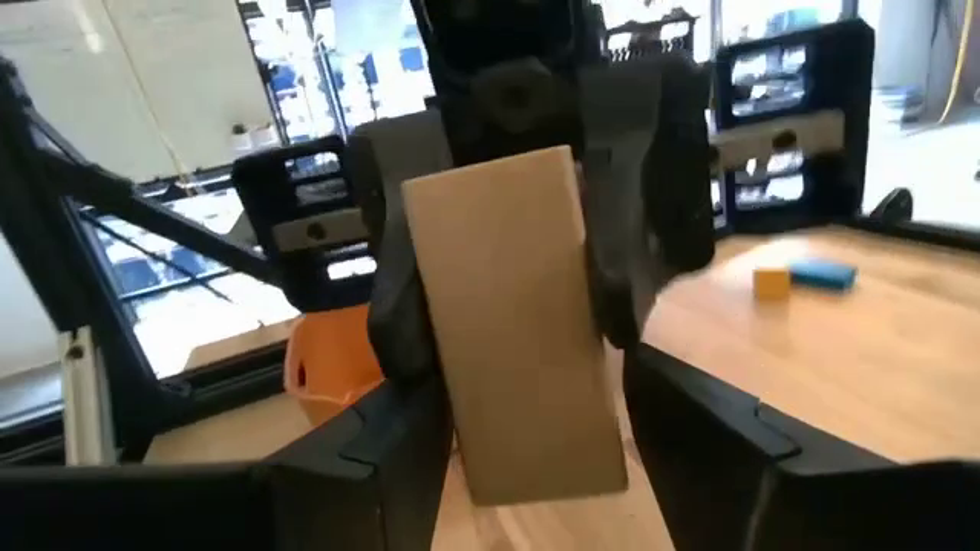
Quick one: is the orange bin near (331, 361) leftward of the tool tip? Reply YES or NO. -> YES
Right or left: which way to slide the gripper toward the orange block near (770, 277)? -> right
If we only count the gripper's forward direction, how far is the orange block near (770, 277) from the fingertips? -> 12.7 inches
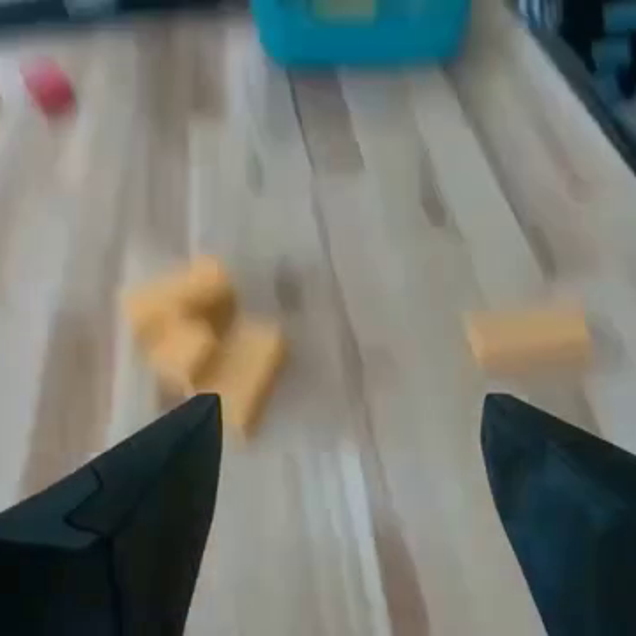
Quick one: is the small yellow block near (523, 341) leftward of the tool tip? Reply YES or NO. -> NO
If we only count the gripper's forward direction, how far is the small yellow block near (523, 341) from the fingertips? -> 7.4 inches
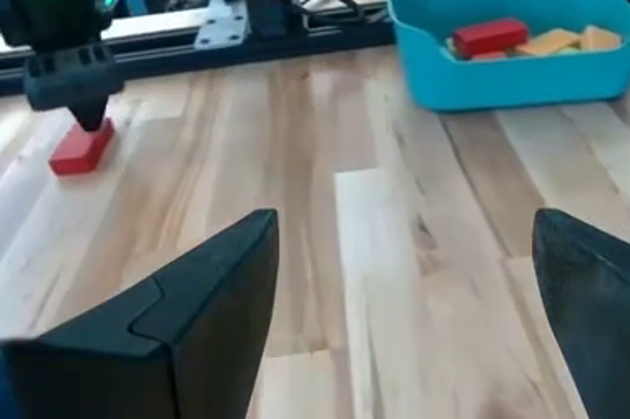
Quick one: is the orange block near (561, 39) leftward of the tool tip? Reply YES or NO. -> NO
If we only count the gripper's forward direction, how far is the orange block near (561, 39) from the fingertips? -> 15.5 inches
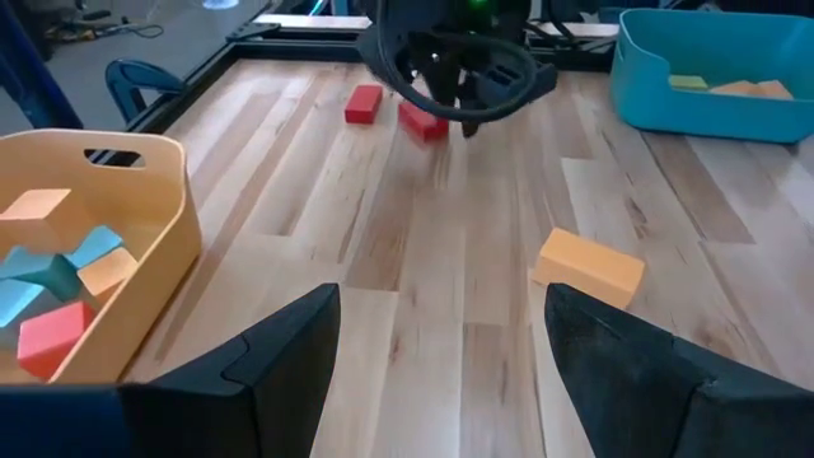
Quick one: is the blue block near (103, 241) leftward of the tool tip? Reply YES or NO. -> YES
If we only count the gripper's forward direction, how far is the blue block near (103, 241) from the fingertips? -> 6.0 inches
